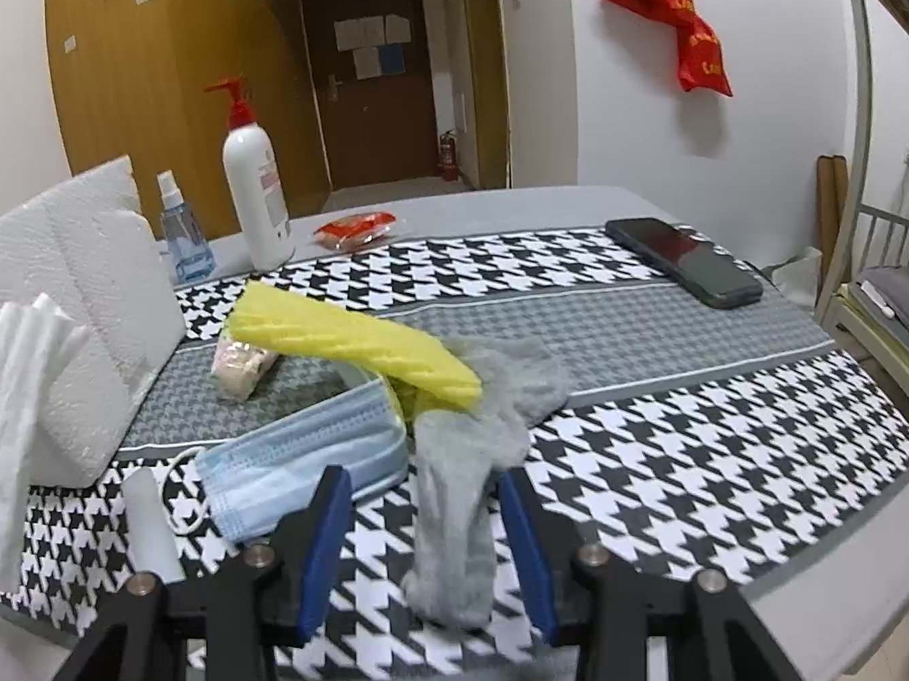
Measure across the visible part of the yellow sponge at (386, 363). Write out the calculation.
Physical size ≈ 11.4 cm
Opposite edges: (241, 294), (475, 406)
Size in pixels = √((475 − 241)² + (406 − 294)²) = 259 px
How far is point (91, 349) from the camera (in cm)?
19.2
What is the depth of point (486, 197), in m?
0.494
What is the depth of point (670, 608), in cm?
6.2
